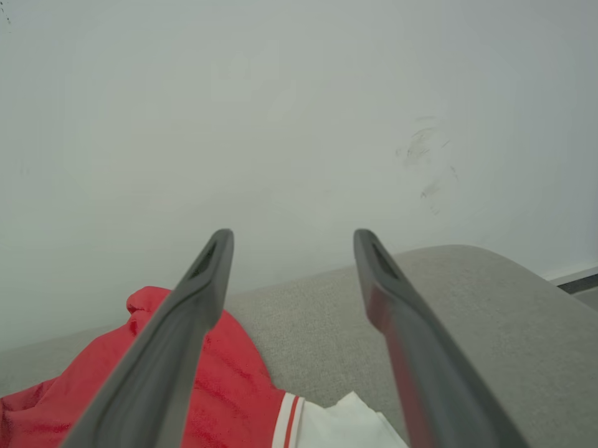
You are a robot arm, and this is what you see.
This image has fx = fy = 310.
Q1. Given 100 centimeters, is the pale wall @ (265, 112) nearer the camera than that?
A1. yes

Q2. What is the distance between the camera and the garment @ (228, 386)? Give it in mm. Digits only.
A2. 266

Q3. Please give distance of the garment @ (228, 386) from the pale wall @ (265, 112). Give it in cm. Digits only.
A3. 44.0

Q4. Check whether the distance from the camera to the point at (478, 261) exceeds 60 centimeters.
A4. no

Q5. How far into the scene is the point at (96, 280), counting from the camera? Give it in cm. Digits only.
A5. 60.8

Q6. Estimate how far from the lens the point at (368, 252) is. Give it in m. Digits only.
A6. 0.094

